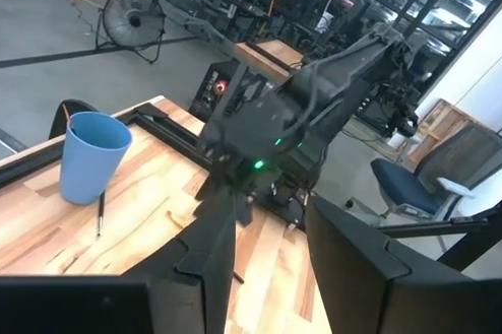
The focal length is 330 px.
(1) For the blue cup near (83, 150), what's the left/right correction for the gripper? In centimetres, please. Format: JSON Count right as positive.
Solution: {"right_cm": -22.0}
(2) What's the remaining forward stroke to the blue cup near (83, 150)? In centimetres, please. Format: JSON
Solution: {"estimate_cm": 29.9}
